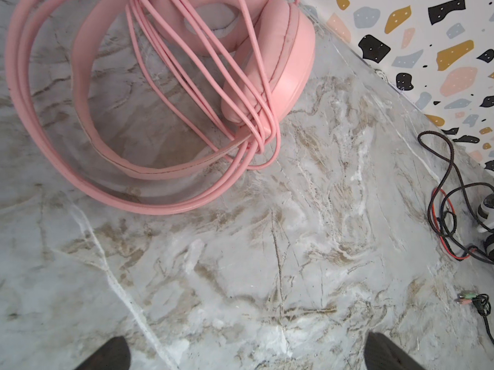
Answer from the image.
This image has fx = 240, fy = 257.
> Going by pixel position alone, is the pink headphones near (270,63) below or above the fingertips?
Above.
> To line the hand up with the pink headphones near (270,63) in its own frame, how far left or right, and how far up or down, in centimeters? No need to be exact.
Right 2 cm, up 10 cm.
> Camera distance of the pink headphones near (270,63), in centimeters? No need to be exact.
18 cm.
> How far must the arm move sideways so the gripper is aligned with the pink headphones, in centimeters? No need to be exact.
Right 2 cm.
